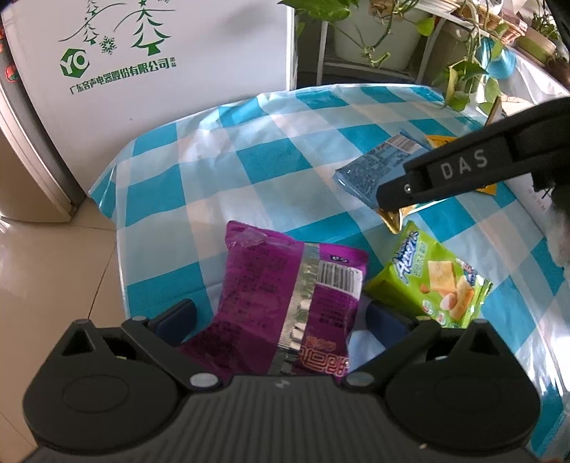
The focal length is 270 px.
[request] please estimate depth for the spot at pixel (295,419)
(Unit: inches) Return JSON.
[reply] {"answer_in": 1.8}
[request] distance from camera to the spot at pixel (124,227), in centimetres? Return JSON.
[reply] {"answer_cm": 19.2}
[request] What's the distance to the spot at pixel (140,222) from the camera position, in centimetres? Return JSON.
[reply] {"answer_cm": 19.4}
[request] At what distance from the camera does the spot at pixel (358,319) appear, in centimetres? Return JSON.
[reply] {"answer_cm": 14.7}
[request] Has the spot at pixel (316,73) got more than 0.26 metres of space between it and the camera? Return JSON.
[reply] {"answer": true}
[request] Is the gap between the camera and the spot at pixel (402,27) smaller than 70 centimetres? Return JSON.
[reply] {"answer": true}
